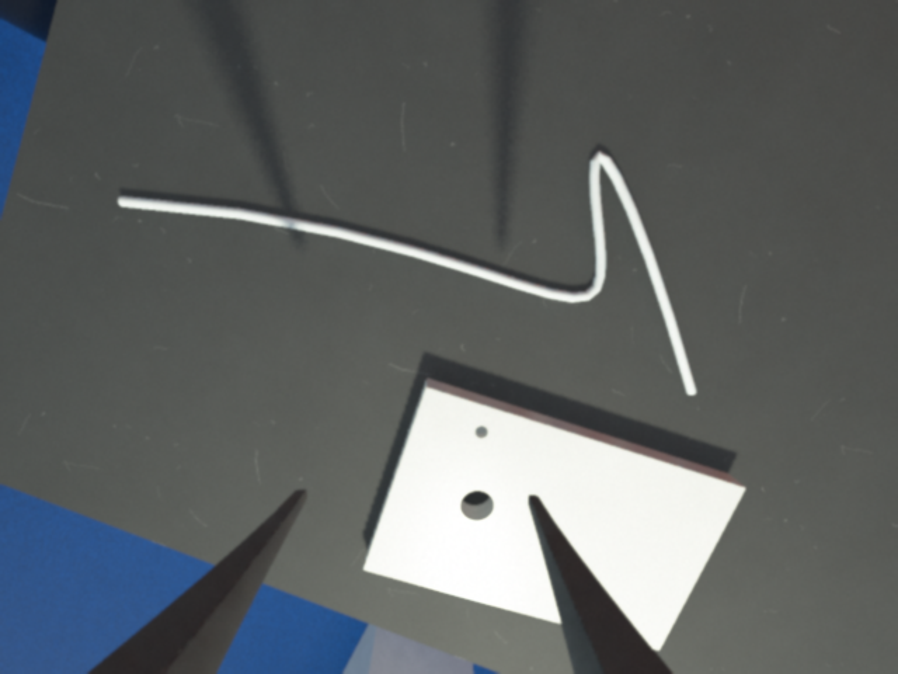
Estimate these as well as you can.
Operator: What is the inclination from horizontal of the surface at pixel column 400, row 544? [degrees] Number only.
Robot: 0
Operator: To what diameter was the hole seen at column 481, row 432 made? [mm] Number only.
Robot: 7
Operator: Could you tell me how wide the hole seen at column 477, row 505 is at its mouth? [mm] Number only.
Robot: 19
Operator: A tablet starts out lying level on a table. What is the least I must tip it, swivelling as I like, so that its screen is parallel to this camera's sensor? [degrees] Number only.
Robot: 12
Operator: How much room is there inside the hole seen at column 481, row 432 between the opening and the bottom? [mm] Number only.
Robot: 5
